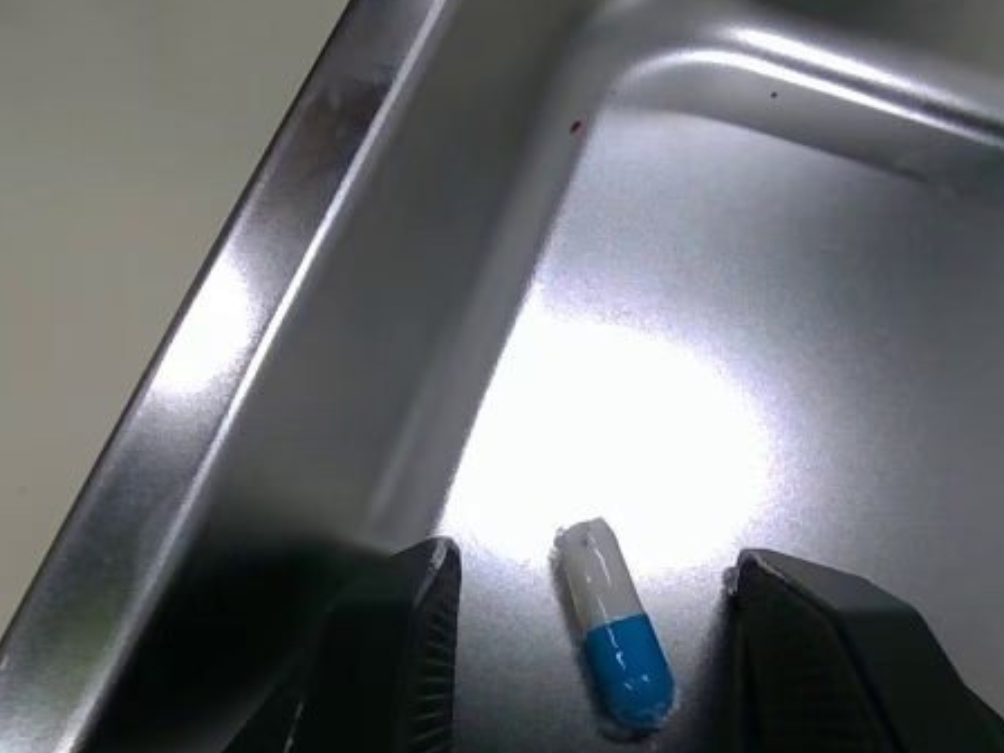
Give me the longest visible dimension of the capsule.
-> 2.6 cm
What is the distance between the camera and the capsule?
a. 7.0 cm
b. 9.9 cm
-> b
